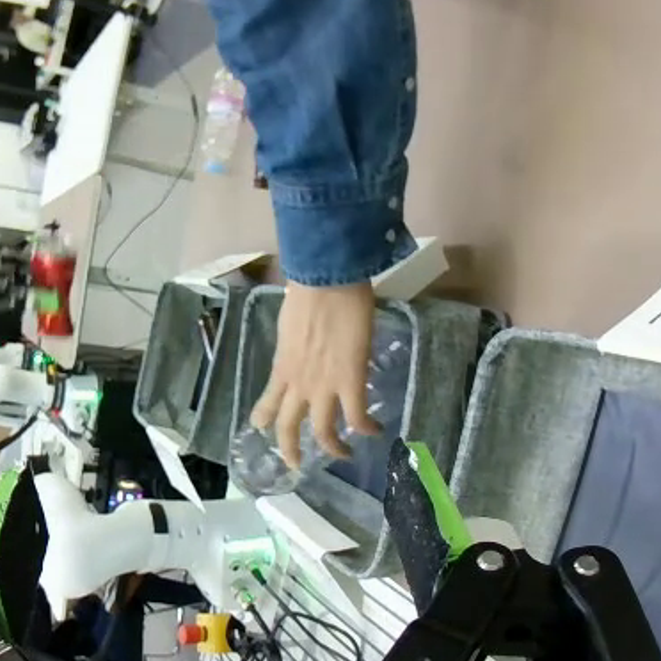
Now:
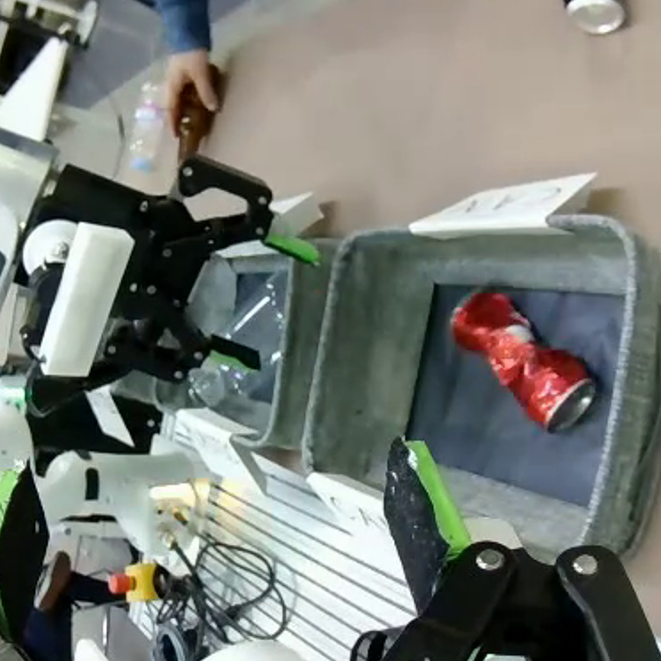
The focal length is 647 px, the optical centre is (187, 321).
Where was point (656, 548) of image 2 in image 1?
out of view
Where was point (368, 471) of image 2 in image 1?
hidden
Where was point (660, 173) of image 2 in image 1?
out of view
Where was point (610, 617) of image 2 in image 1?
on the gripper
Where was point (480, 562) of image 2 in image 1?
on the gripper
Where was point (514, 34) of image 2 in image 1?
out of view
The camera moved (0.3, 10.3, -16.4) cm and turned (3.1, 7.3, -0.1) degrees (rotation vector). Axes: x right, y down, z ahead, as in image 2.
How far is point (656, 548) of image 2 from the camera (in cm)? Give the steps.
Same point in image 1: out of view, so can't triangulate
Depth ~ 35.0 cm
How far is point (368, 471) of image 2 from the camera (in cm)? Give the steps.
Same point in image 1: hidden, so can't triangulate
Depth ~ 57.6 cm
